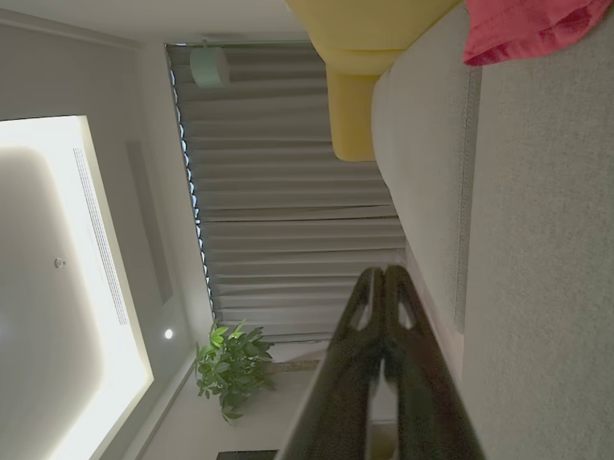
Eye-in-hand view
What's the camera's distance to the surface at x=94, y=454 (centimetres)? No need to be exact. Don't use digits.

two hundred ninety-one centimetres

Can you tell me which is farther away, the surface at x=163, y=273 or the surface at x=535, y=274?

the surface at x=163, y=273

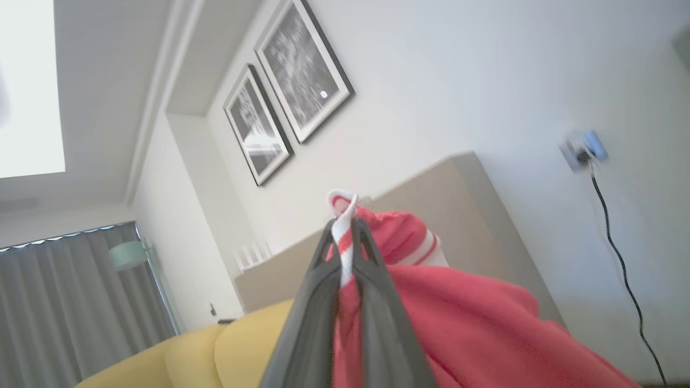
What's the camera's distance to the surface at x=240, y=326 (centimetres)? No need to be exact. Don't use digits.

one hundred sixteen centimetres

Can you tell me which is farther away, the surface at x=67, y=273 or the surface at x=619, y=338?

the surface at x=67, y=273

